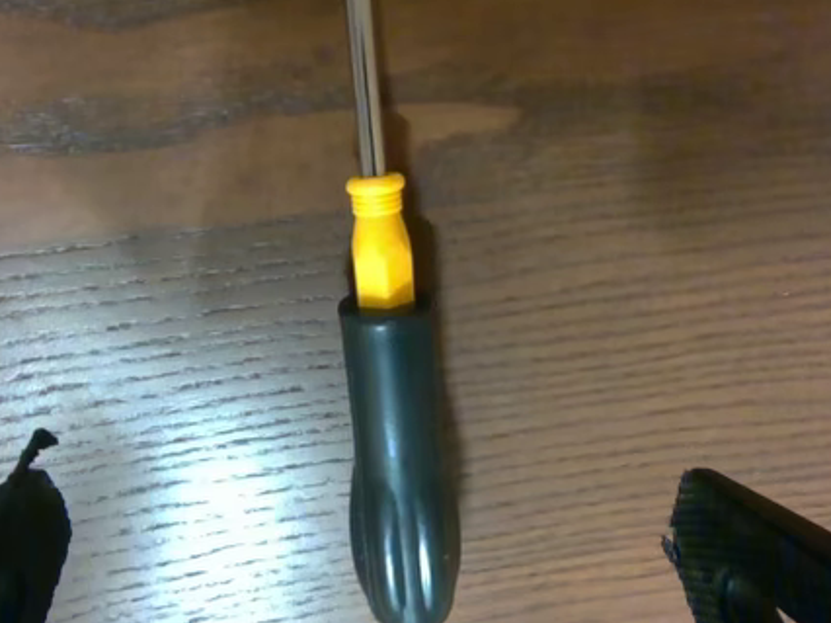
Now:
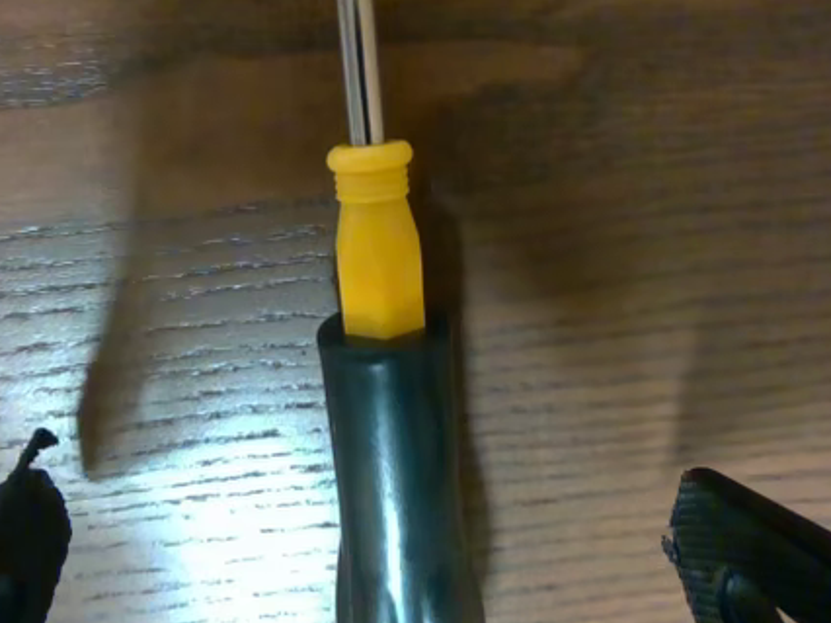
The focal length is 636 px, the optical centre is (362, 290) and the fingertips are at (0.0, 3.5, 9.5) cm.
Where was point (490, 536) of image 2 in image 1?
[461, 464]
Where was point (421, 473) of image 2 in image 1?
[415, 404]
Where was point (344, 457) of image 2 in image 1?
[357, 396]
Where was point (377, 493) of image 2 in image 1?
[382, 417]
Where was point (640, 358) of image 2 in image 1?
[564, 324]
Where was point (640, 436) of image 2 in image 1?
[568, 383]
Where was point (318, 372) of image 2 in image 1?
[336, 337]
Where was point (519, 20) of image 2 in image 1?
[475, 89]
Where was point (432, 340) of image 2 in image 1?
[419, 311]
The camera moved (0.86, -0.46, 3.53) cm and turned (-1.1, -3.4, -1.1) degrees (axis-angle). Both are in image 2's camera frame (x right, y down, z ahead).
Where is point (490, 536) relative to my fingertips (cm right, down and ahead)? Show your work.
Match in image 1: (461, 464)
Lens distortion: small
With the camera's turn undone = (461, 464) rotated by (1.1, 3.4, 1.1) degrees = (496, 455)
Shift in y = 455 - 536 = -81 px
Pixels from centre = 455 - 290 = 165 px
Depth = (focal length × move down - pixels from centre × move ahead) / shift = (636 × (-0.46) - 165 × 3.53) / (-81) = (-292.56 - 582.45) / (-81) = -875.01 / (-81) = 10.8 cm
Right of the camera = (x - centre x) × depth / focal length = (490 - 362) × 10.8 / 636 = 2.2 cm
Down from the camera = (y - centre y) × depth / focal length = (536 - 290) × 10.8 / 636 = 4.2 cm
Offset = (right, down, depth) - fingertips = (2.2, 4.2, 10.8) - (0.0, 3.5, 9.5) = (2.2, 0.7, 1.3) cm
Between the fingers? maybe
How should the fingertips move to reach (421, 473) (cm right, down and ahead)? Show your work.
Match in image 1: (415, 404)
Lens distortion: small
With the camera's turn undone = (415, 404) rotated by (1.1, 3.4, 1.1) degrees = (451, 394)
Shift in y = 394 - 473 = -79 px
Pixels from centre = 394 - 290 = 104 px
Depth = (focal length × move down - pixels from centre × move ahead) / shift = (636 × (-0.46) - 104 × 3.53) / (-79) = (-292.56 - 367.12) / (-79) = -659.68 / (-79) = 8.4 cm
Right of the camera = (x - centre x) × depth / focal length = (421 - 362) × 8.4 / 636 = 0.8 cm
Down from the camera = (y - centre y) × depth / focal length = (473 - 290) × 8.4 / 636 = 2.4 cm
Offset = (right, down, depth) - fingertips = (0.8, 2.4, 8.4) - (0.0, 3.5, 9.5) = (0.8, -1.1, -1.1) cm
Between the fingers? maybe
